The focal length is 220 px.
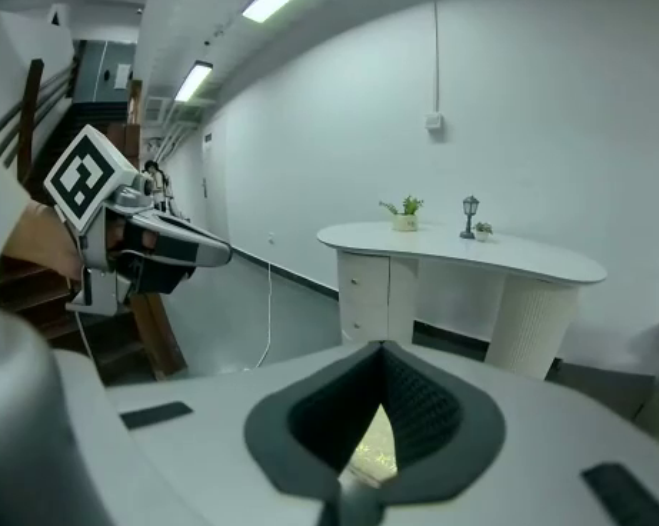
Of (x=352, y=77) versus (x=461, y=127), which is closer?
(x=461, y=127)

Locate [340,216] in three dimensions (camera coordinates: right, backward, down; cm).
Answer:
(8.2, -164.9, -35.7)

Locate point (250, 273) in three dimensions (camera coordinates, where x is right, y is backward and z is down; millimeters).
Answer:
(-925, -2579, 134)

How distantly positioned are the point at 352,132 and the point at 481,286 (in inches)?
52.82

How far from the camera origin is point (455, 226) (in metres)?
1.054

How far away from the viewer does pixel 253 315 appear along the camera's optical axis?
1.787 metres

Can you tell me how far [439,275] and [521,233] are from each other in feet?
1.734

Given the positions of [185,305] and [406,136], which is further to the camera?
[185,305]

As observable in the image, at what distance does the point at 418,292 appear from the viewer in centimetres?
132.9

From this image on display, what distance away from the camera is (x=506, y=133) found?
28.37 inches

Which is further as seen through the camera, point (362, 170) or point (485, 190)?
point (362, 170)

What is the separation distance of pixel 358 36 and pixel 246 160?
6.189ft

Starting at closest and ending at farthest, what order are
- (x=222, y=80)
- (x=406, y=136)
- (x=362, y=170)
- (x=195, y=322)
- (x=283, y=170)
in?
1. (x=406, y=136)
2. (x=362, y=170)
3. (x=195, y=322)
4. (x=283, y=170)
5. (x=222, y=80)

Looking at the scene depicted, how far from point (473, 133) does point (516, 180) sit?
343 millimetres

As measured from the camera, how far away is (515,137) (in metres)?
0.698

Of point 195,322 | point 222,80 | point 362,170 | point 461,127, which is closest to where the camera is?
point 461,127

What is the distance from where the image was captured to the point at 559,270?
1.450ft

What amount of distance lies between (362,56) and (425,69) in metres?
0.537

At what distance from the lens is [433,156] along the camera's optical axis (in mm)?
1031

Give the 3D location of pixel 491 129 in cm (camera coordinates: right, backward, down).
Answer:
(79.7, -76.8, -68.1)

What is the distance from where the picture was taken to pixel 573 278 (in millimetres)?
384

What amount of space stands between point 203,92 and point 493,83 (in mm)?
4502

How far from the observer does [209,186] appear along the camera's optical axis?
365.6cm
